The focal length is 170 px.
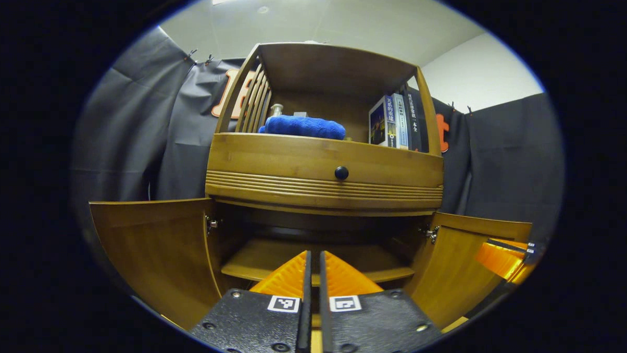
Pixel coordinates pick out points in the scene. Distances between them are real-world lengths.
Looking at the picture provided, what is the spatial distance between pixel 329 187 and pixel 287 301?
10.01 inches

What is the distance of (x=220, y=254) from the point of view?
339 mm

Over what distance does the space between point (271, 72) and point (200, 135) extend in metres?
0.428

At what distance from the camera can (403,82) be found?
0.476 metres

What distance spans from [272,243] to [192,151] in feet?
1.750

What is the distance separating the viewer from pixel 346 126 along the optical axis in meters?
0.684

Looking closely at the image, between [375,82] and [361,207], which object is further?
[375,82]

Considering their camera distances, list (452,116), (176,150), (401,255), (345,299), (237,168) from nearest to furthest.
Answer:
(345,299) < (237,168) < (401,255) < (176,150) < (452,116)

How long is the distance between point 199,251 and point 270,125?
1.130 feet

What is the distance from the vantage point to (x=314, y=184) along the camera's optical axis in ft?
1.007

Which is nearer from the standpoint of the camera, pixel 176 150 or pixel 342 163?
pixel 342 163

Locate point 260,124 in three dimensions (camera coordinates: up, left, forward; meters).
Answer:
(0.240, 0.218, 0.624)

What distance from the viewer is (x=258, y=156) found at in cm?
30.6

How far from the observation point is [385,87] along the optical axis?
550 mm

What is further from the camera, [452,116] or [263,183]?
[452,116]

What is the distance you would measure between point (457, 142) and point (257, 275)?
1107 millimetres

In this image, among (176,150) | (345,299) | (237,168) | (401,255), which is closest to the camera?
(345,299)

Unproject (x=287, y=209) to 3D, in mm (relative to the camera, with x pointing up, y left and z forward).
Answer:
(-72, 49, 308)

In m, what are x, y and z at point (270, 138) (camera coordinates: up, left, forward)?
(0.083, 0.084, 0.309)

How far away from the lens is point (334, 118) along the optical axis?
2.256 feet

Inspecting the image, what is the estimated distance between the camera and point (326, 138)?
31.5 cm

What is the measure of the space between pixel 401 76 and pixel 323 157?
0.514 meters

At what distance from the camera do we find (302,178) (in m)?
0.307
